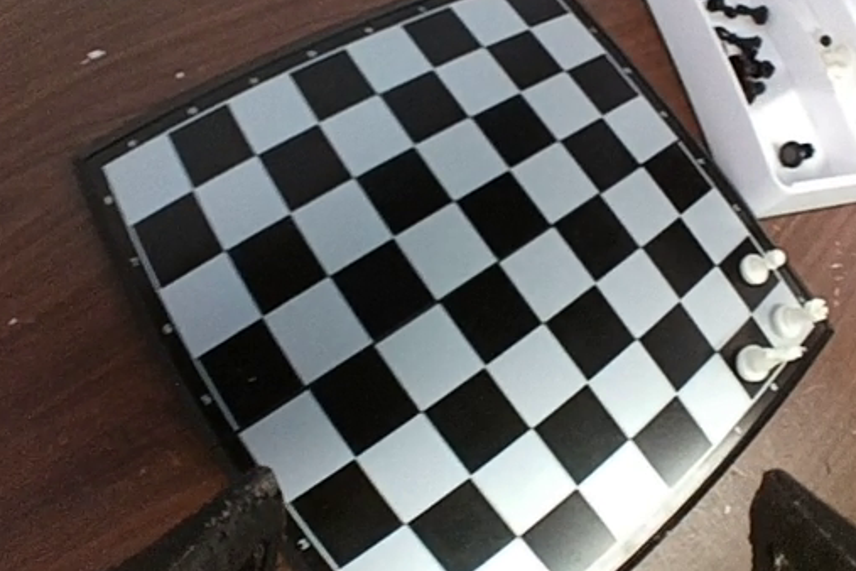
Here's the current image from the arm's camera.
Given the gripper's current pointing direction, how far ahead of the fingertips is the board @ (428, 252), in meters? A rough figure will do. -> roughly 0.14 m
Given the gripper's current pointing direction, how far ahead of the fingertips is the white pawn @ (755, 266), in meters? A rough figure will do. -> roughly 0.18 m
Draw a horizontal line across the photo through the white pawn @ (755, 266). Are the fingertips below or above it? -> below
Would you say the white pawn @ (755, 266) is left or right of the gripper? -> right
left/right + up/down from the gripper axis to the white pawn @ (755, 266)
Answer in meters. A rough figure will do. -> right by 0.12 m / down by 0.05 m
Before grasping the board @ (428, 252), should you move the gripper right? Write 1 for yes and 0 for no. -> 0
